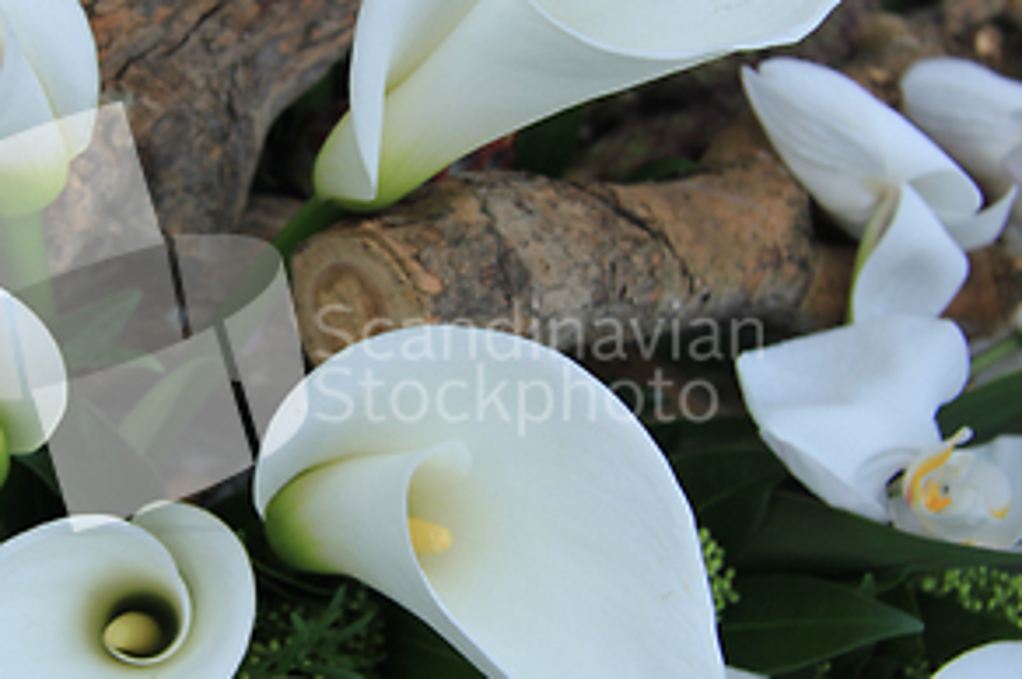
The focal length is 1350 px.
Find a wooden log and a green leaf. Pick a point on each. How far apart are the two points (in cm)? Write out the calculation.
Wooden log: at (607, 264), depth ~ 29.1 cm
Green leaf: at (803, 621), depth ~ 27.7 cm
Gap in the image plane ~ 8.3 cm
Depth gap = 29.1 - 27.7 = 1.4 cm
Total distance = sqrt(gap in the image plane**2 + depth gap**2) = sqrt(8.3**2 + 1.4**2) = 8.4 cm
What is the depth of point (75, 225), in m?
0.272
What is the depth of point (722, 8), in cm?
22.5
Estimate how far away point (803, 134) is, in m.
0.337
